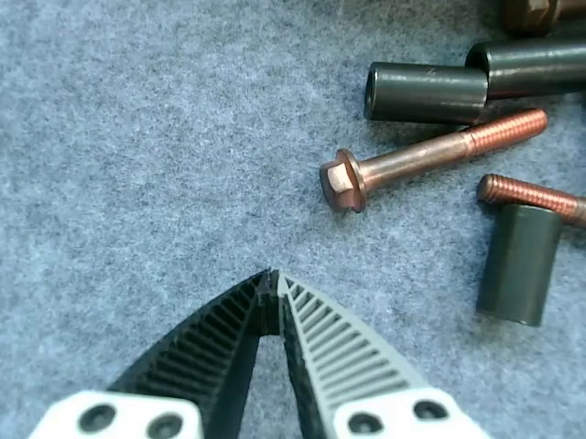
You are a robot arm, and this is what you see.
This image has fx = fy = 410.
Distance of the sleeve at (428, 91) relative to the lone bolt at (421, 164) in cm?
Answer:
about 2.1 cm
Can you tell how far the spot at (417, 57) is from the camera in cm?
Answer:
about 13.7 cm
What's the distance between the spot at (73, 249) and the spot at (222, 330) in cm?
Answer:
about 6.3 cm
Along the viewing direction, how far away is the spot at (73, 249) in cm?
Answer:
about 13.1 cm
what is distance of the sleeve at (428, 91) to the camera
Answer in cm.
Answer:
about 12.2 cm
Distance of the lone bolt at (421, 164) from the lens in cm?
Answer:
about 12.5 cm
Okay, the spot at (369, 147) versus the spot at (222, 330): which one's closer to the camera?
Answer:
the spot at (222, 330)
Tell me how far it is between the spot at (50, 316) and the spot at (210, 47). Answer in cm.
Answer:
about 10.0 cm
